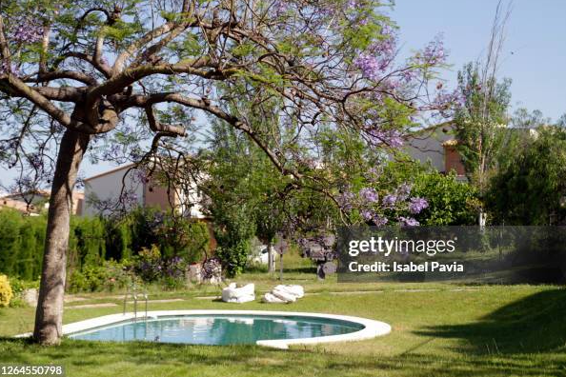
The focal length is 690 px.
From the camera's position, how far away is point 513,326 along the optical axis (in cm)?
1528

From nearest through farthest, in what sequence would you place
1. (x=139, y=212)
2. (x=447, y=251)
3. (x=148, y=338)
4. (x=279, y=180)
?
(x=279, y=180), (x=148, y=338), (x=139, y=212), (x=447, y=251)

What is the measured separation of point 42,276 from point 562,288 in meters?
13.4

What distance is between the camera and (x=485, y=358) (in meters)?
8.94

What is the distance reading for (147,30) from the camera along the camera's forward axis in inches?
378

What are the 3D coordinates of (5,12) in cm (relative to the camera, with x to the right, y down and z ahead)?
(-363, -230, 903)

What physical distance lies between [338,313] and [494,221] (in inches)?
432

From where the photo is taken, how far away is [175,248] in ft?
37.9

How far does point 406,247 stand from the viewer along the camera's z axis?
1033 inches

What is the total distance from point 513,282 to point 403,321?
27.0 feet

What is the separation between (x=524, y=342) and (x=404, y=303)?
565 centimetres

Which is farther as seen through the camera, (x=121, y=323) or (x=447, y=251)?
(x=447, y=251)

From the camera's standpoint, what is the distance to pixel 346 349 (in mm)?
11993

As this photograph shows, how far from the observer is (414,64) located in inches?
311

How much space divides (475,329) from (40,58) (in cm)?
1080

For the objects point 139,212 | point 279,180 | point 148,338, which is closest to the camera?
point 279,180

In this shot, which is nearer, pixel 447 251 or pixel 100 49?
pixel 100 49

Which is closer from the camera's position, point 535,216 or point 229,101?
point 229,101

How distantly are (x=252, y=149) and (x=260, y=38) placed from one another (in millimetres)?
13433

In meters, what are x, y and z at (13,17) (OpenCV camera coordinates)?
(-3.47, -2.20, 8.89)

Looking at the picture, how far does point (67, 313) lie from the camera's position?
16.0 m

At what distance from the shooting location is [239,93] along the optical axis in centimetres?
932

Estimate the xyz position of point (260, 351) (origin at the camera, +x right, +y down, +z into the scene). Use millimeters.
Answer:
(-299, 2184, 9209)
